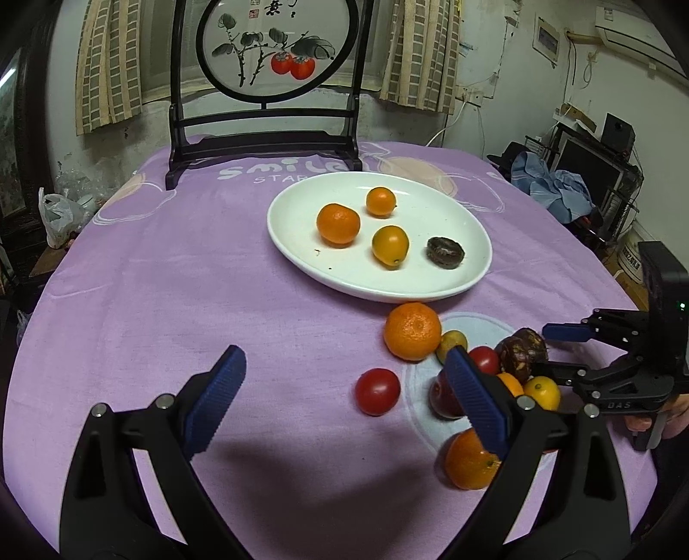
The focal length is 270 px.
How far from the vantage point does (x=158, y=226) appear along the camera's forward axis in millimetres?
270

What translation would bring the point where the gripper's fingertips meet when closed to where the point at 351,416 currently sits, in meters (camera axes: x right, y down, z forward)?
(0.005, 0.058, 0.024)

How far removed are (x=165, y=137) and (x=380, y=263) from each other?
110.7 cm

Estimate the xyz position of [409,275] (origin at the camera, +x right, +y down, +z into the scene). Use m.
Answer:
(0.065, 0.001, 0.256)

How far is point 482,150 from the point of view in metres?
1.198

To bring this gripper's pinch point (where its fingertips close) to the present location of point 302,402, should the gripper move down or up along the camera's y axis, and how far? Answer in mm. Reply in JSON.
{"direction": "down", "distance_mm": 49}

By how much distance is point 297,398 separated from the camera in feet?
0.522

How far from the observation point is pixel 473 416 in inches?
3.09

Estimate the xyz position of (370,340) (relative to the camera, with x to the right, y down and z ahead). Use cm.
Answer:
(2.1, 5.2, 20.3)

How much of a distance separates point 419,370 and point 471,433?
6.9 cm

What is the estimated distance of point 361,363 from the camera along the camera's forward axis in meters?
0.186

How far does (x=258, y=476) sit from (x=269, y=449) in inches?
0.78

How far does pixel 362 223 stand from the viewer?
1.057ft

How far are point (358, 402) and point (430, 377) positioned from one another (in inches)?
2.55

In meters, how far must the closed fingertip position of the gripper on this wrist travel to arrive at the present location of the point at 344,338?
0.072

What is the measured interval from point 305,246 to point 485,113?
54.19 inches

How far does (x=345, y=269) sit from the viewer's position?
25.4cm

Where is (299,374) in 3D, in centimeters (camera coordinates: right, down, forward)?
(-3.1, 7.0, 17.3)

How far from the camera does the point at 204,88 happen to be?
741mm

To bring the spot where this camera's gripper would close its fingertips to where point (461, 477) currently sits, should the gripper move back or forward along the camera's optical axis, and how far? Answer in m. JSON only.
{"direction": "back", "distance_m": 0.023}

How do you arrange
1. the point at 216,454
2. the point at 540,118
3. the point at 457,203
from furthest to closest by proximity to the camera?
the point at 540,118 > the point at 457,203 > the point at 216,454

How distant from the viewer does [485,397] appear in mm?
74

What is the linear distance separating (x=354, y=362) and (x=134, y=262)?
0.809 ft

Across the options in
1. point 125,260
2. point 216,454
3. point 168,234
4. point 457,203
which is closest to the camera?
point 216,454

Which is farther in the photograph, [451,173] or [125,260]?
[451,173]

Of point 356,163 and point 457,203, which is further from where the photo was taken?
point 356,163

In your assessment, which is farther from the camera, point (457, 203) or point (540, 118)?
point (540, 118)
